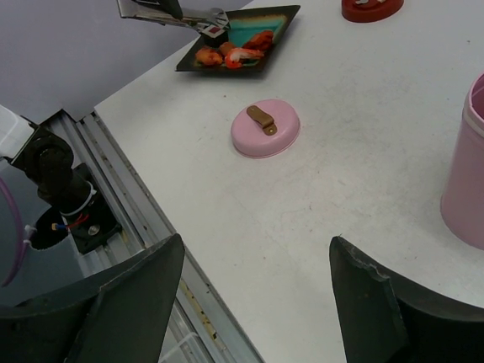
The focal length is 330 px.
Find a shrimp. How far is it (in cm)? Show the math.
Position in the image: (238, 54)
Endpoints: (225, 63), (256, 49)
Apparent span = √((256 - 225)² + (63 - 49)²) = 34 px
True span ≈ 6.1 cm
Distance = focal length · true span / apparent span = 330 · 6.1 / 34 = 59.2 cm
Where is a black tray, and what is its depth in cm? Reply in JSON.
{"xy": [249, 21], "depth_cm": 70.2}
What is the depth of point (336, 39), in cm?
61.1
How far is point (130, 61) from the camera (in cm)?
76.2
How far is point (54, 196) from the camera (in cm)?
47.8
